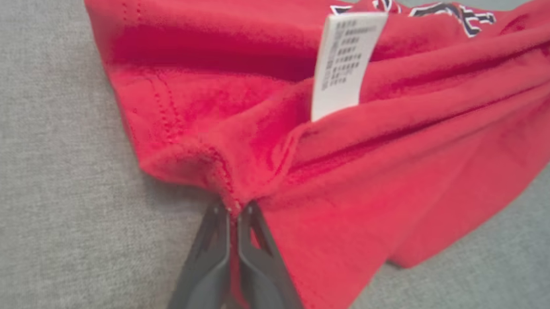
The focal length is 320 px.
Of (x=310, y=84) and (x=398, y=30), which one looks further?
(x=398, y=30)

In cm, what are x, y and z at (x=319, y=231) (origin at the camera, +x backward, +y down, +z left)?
(-12.3, 2.9, -1.7)

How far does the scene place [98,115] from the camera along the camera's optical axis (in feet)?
0.417

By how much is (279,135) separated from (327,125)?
19 mm

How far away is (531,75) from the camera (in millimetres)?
181

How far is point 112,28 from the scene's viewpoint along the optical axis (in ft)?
0.377

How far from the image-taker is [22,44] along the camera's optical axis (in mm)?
136

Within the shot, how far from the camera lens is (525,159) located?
18.2 centimetres

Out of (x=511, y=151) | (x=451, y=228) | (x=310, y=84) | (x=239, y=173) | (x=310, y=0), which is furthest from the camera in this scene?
(x=310, y=0)

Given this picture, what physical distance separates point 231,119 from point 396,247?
82 millimetres

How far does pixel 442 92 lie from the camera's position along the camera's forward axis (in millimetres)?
157

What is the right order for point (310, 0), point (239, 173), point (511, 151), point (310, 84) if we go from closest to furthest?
point (239, 173) < point (310, 84) < point (511, 151) < point (310, 0)

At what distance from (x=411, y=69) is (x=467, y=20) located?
0.374ft

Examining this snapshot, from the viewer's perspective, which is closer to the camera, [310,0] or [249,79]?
[249,79]

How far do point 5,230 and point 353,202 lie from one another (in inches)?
4.90

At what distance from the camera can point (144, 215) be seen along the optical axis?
111 mm

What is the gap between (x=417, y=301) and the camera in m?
0.133

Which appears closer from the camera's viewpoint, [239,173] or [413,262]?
[239,173]

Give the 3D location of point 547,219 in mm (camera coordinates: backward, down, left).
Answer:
(-191, 37, -153)

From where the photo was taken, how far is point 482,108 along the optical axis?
0.552 feet

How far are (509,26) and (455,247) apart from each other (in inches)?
5.82

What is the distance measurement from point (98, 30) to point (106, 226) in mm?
71

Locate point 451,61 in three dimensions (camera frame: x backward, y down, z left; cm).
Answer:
(-16.4, -4.3, -8.2)
